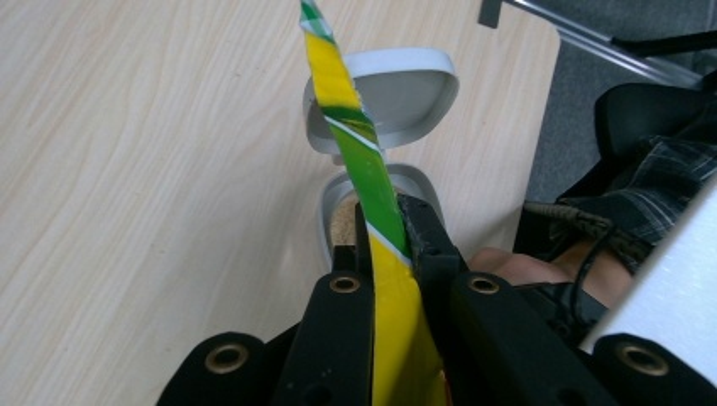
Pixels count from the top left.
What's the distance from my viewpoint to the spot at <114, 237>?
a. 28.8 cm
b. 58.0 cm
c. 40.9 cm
a
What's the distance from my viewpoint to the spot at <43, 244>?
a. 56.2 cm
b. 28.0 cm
b
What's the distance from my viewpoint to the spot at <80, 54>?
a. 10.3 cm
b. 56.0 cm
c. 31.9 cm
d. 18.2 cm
c
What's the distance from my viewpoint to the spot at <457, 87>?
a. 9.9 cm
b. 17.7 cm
b
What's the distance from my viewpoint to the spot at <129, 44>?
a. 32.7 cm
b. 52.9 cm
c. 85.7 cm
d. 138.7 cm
a
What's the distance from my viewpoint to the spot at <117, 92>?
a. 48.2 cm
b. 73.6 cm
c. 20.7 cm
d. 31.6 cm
d
